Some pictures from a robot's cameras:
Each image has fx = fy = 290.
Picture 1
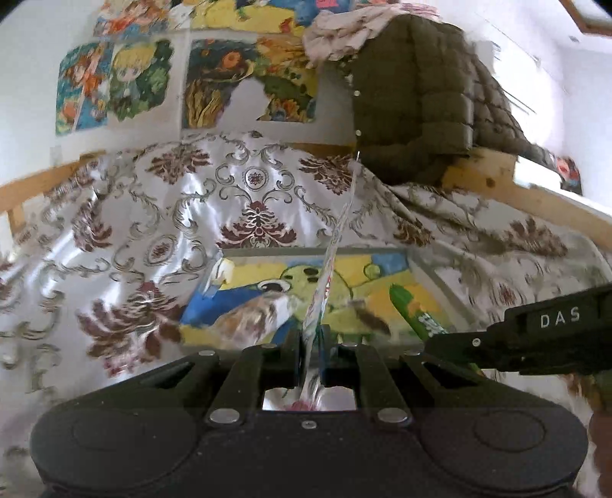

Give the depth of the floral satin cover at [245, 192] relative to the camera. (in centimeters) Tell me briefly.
Roughly 60.8 centimeters.
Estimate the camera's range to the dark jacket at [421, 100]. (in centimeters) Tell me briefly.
About 69.9 centimeters.
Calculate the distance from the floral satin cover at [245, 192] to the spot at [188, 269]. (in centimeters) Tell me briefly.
23.5 centimeters
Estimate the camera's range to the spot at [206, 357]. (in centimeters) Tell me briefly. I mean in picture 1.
Roughly 9.0 centimeters.
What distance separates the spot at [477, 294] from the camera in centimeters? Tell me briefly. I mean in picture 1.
About 42.1 centimeters.
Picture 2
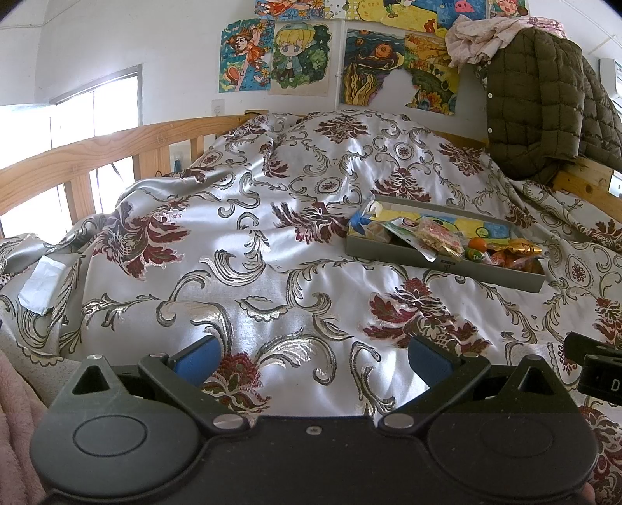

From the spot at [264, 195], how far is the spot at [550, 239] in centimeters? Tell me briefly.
63.6 centimeters
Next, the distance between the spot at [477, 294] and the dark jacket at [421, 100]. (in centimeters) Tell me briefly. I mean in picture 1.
approx 60.4 centimeters
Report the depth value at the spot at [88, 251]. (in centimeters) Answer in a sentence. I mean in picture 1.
It's about 39.1 centimeters away.
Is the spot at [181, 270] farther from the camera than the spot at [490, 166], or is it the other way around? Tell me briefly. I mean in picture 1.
Probably the spot at [490, 166].
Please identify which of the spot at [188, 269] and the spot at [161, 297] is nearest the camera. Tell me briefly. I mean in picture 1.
Going with the spot at [161, 297].
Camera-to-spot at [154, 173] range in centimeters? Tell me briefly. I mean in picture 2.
Maybe 53.8 centimeters.
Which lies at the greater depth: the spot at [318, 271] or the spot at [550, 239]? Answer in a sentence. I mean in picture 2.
It's the spot at [550, 239].
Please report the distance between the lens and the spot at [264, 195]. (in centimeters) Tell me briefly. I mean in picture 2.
Roughly 54.0 centimeters from the viewpoint.
